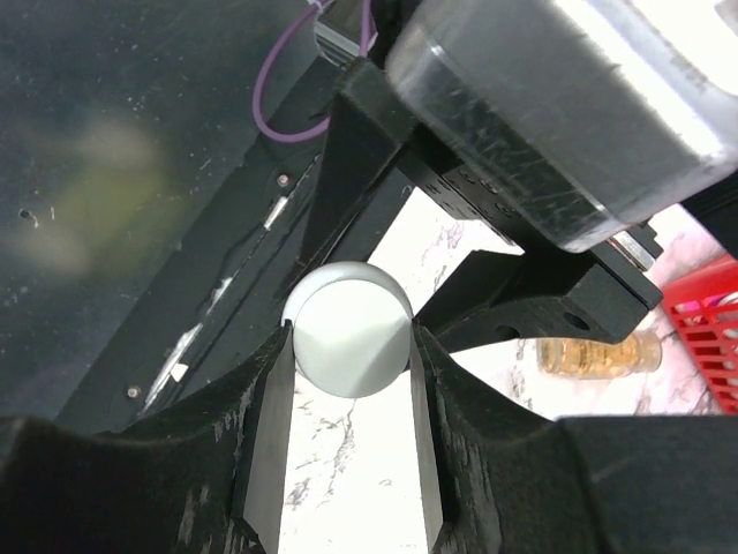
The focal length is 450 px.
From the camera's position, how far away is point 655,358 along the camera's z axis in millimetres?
393

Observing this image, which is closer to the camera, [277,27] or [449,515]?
[449,515]

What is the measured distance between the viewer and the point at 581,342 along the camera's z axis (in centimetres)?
38.6

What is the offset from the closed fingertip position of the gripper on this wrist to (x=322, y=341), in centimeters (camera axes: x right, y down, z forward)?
(-1.0, 0.0, -0.5)

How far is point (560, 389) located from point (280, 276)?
0.288 metres

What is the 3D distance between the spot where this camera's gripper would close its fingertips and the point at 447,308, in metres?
0.047

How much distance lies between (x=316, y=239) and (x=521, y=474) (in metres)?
0.129

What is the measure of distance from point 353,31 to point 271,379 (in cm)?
46.3

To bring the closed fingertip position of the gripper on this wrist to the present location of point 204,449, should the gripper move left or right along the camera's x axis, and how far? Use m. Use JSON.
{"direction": "left", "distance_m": 0.018}

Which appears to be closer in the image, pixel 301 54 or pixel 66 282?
pixel 66 282

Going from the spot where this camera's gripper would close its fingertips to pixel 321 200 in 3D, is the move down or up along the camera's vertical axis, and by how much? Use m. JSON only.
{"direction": "up", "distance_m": 0.046}

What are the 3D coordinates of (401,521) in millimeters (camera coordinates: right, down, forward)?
(27, 216, 402)

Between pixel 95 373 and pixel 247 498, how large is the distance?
39.9cm

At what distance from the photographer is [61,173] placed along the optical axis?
0.438 m

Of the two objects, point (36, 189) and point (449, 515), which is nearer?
point (449, 515)

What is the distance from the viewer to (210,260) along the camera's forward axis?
430 mm

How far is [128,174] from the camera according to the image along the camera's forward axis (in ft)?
1.446

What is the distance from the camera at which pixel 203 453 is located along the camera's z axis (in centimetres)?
6.4

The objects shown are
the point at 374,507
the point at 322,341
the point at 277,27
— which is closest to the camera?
the point at 322,341

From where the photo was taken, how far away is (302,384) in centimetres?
41.7

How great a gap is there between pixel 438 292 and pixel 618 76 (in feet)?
0.521

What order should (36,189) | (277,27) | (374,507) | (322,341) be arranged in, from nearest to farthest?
(322,341) → (374,507) → (36,189) → (277,27)

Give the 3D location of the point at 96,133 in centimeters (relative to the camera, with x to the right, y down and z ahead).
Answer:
(-27.5, -14.5, 44.6)

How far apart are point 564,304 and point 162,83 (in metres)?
0.478

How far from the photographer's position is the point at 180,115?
0.453m

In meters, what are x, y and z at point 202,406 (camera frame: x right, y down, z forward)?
(-0.032, 0.024, 0.084)

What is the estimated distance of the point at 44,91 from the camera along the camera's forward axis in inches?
17.76
